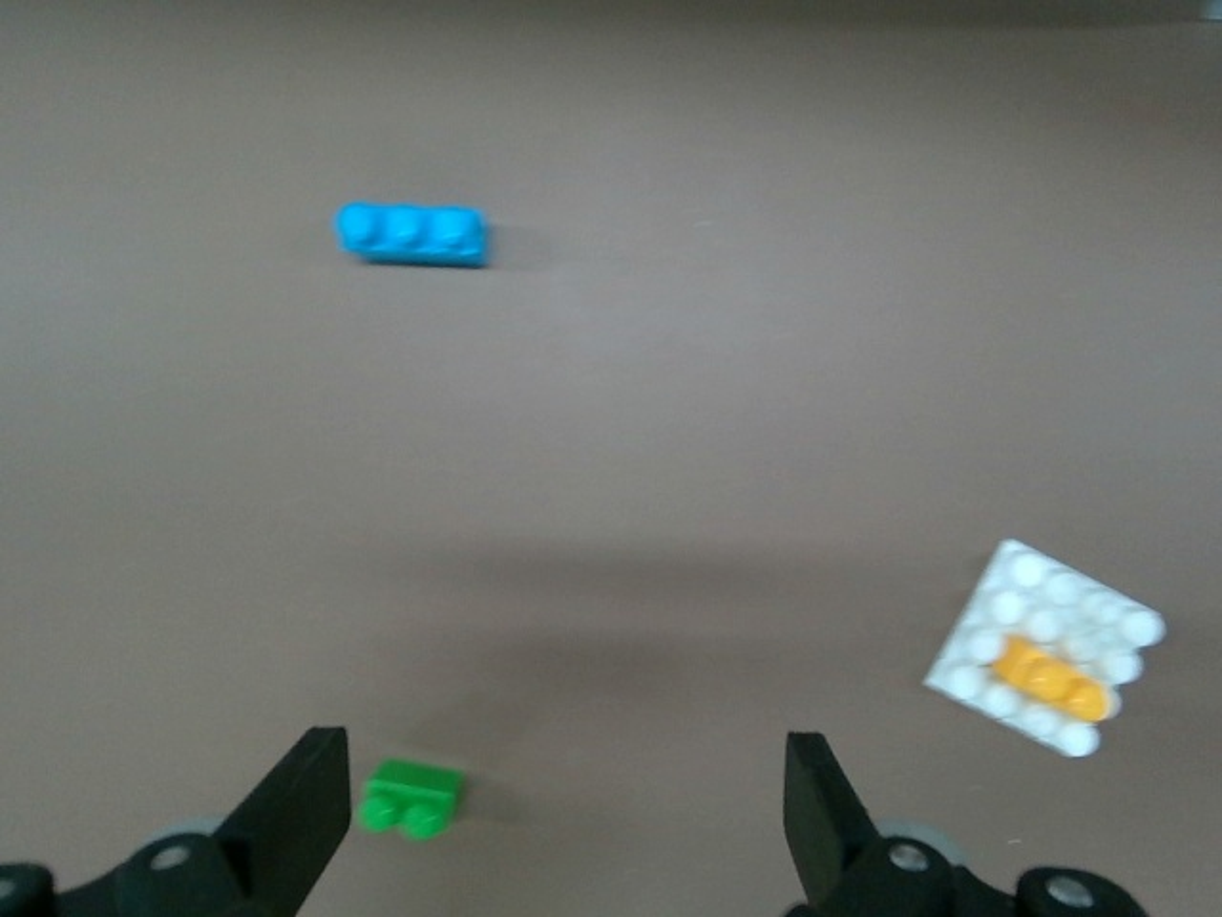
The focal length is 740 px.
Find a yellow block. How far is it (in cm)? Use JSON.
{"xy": [1024, 667], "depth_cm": 54.9}
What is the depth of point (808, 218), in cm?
54.1
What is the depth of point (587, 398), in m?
0.555
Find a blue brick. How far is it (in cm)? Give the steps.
Location: (388, 234)
Edge pixels: (336, 231), (485, 238)
Apparent size = sqrt((485 - 336)^2 + (238 - 231)^2) = 149 px
Actual size: about 10.0 cm
Distance = focal length * actual size / apparent size = 740 * 10.0 / 149 = 49.7 cm
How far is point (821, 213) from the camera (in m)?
0.540
